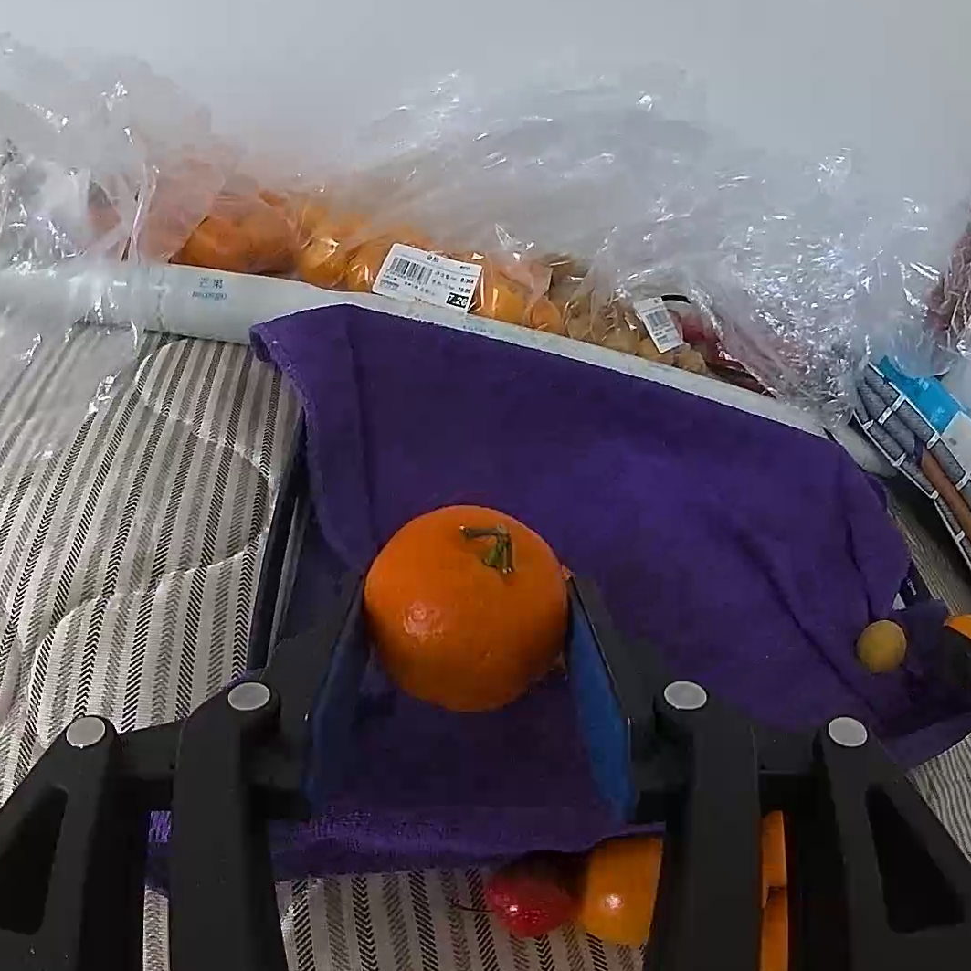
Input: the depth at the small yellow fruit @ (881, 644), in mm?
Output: 195 mm
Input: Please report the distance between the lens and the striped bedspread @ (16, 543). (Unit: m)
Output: 0.146 m
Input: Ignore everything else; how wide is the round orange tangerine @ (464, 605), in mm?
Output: 40 mm
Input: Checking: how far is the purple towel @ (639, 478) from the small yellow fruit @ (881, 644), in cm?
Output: 14.9 cm
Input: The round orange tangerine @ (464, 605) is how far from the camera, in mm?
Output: 100 mm
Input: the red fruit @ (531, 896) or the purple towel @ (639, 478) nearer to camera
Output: The red fruit
